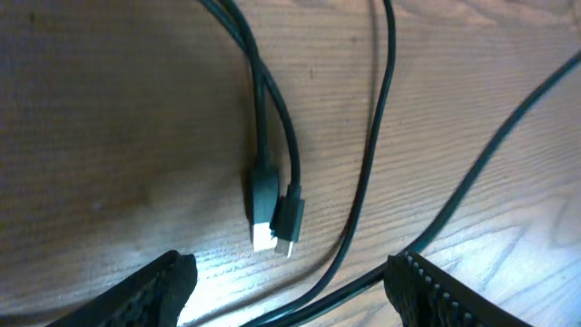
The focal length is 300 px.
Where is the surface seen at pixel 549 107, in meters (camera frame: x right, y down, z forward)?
(0.261, -0.057, 0.296)

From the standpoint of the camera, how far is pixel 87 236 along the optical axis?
4.43 inches

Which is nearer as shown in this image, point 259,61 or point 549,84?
point 259,61

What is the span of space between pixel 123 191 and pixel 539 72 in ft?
1.198

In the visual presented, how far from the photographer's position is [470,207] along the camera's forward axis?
23.1 cm

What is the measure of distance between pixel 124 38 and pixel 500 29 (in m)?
0.288

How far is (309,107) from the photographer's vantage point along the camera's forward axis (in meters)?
0.159

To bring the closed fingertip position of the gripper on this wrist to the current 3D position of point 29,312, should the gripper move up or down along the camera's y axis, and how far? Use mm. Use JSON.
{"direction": "down", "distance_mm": 19}

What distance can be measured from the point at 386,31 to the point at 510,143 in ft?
0.547

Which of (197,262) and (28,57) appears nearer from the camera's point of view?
(28,57)

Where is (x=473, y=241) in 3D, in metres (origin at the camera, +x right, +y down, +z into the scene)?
(0.144, 0.062, 0.233)

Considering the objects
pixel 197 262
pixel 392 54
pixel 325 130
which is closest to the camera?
pixel 197 262

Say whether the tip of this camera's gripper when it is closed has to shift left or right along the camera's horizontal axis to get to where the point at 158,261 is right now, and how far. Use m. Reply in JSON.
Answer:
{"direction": "left", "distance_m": 0.038}

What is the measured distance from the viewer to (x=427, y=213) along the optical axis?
0.206 meters

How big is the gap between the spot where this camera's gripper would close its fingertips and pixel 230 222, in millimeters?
53

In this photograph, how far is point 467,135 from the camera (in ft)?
0.749

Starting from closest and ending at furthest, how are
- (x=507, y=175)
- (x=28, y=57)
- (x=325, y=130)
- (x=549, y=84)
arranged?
(x=28, y=57) < (x=325, y=130) < (x=507, y=175) < (x=549, y=84)

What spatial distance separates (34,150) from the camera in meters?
0.105

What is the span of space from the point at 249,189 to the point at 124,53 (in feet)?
0.254

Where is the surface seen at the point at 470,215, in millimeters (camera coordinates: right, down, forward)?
(141, 41, 231)

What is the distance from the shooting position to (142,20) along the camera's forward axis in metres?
0.121

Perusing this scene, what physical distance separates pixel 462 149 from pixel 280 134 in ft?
0.509

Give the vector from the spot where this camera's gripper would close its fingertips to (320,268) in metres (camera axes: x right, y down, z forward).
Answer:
(0.017, 0.024, 0.068)

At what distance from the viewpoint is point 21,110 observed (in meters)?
0.103

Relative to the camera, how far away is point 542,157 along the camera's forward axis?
28.9 centimetres

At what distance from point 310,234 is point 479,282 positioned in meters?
0.173

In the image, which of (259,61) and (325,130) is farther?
(325,130)
